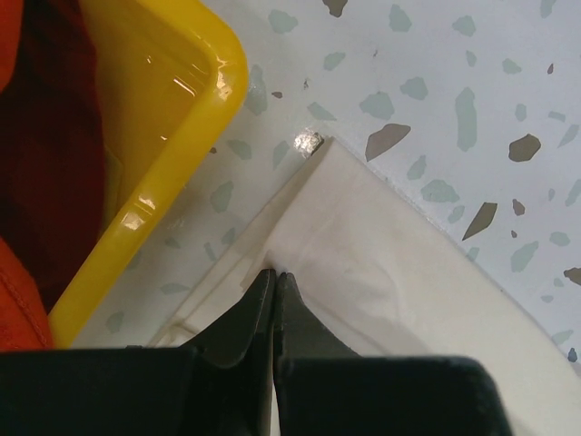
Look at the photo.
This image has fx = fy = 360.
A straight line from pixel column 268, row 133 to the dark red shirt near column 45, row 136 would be 9.2 cm long.
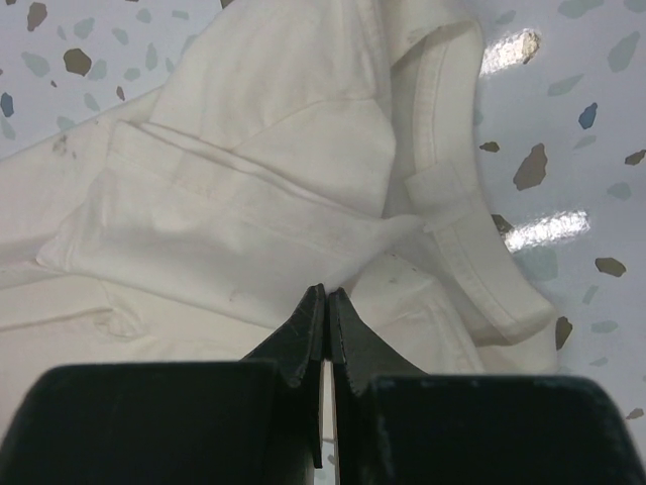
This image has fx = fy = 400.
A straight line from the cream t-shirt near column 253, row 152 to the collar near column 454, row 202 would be 10.6 cm long.
